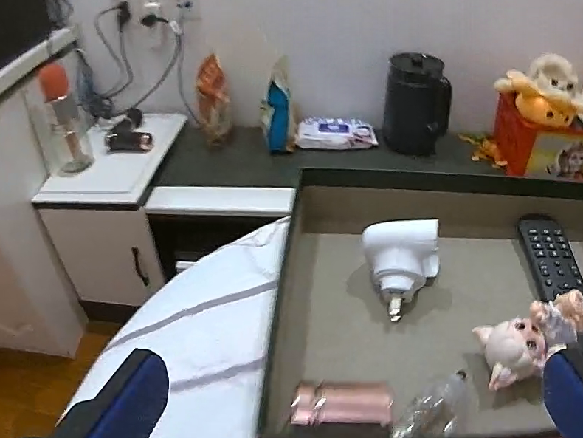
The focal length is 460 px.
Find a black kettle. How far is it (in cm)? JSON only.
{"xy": [416, 105], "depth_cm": 102.3}
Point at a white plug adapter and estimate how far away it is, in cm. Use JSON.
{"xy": [400, 257], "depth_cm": 32.1}
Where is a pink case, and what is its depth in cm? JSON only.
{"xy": [341, 401], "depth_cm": 22.8}
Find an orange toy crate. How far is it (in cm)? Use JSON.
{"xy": [566, 146], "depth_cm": 98.0}
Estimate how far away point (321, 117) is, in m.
1.20
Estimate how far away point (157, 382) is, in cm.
10.0
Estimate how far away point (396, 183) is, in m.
0.39
